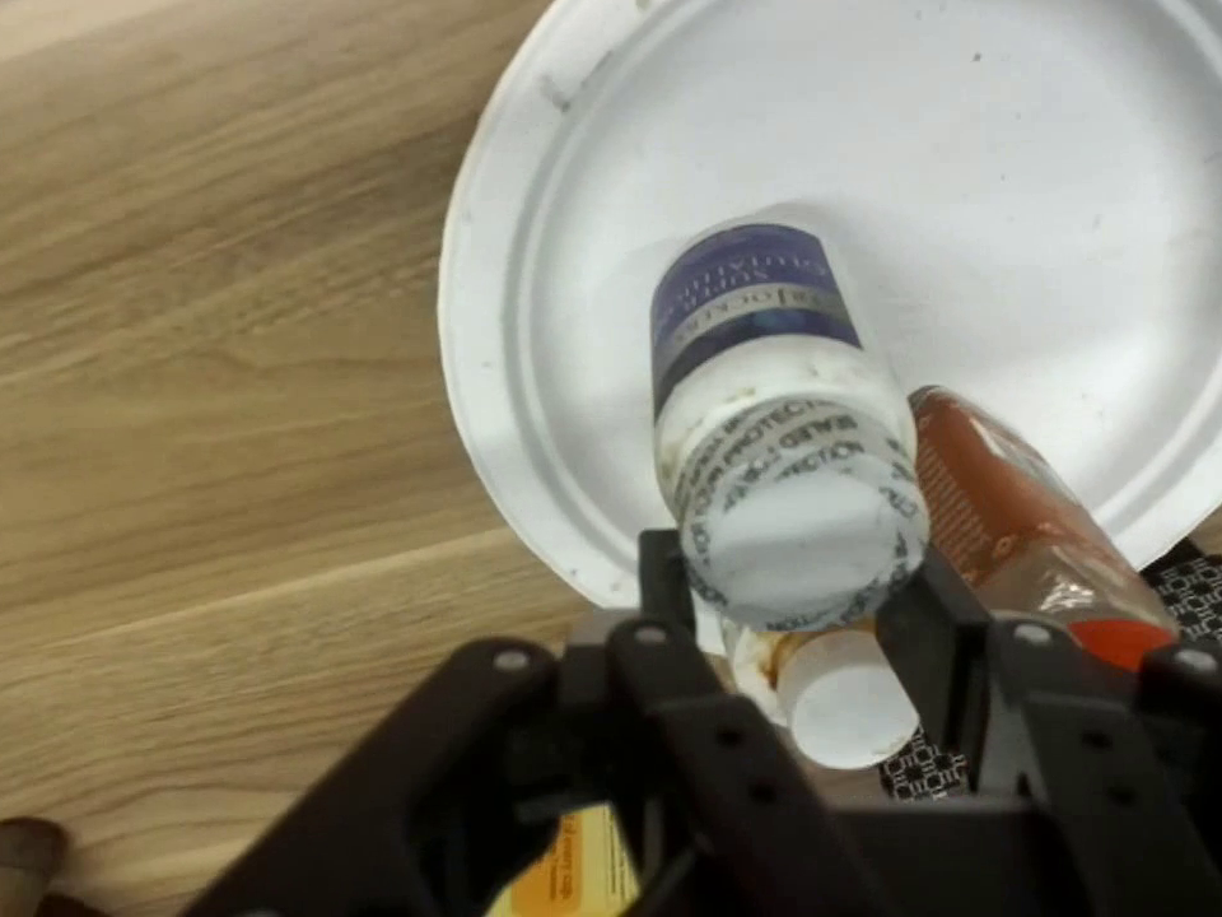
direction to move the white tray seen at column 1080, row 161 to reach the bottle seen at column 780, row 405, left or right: left
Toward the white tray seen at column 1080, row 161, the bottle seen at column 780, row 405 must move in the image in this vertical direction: up.
